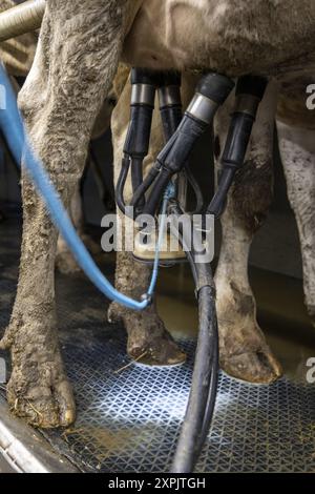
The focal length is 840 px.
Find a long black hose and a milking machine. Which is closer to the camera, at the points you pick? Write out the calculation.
Long black hose: pixel (201, 363), depth ≈ 170.2 cm
Milking machine: pixel (167, 192), depth ≈ 192.9 cm
Comparison: 170.2 < 192.9
Closer to the camera: long black hose
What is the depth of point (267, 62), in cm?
177.7
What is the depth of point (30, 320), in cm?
195.4
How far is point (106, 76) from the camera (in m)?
1.86
